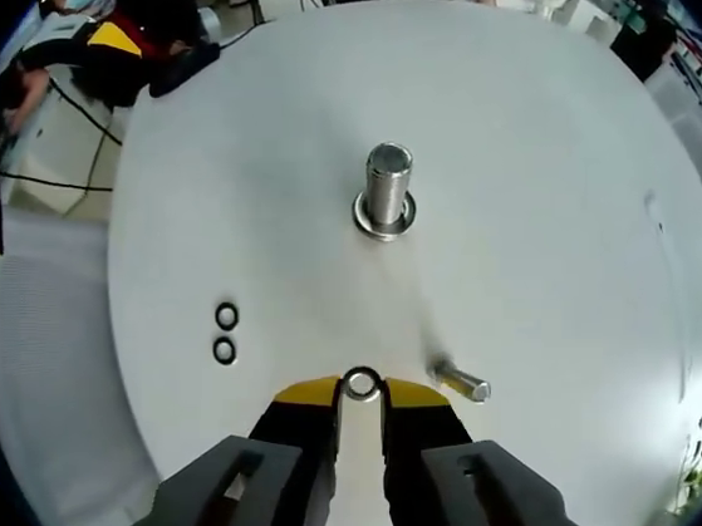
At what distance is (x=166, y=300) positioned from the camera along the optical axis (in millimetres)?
166

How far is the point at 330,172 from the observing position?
0.180 meters

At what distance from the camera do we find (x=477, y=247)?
0.525 ft

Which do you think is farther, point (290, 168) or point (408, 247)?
point (290, 168)

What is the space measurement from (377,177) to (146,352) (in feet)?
0.686

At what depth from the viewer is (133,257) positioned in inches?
7.01

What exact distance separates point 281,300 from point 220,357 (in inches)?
2.31

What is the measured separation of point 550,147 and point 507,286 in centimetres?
15.0

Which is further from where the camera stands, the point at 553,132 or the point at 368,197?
the point at 553,132

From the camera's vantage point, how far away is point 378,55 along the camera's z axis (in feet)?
0.710

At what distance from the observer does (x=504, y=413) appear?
0.432 feet

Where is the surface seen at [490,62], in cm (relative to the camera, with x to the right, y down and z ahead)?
(16.2, -23.4, 21.2)

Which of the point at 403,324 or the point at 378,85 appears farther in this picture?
the point at 378,85

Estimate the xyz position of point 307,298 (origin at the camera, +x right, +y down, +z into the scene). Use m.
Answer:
(-0.027, 0.021, 0.160)

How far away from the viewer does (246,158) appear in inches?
7.47

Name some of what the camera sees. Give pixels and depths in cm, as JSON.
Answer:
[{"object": "large upright bolt", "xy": [386, 192], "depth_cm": 11.6}, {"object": "small bolt", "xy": [459, 381], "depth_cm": 10.3}]

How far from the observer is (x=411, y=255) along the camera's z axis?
162 millimetres

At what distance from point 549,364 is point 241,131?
30.3 centimetres
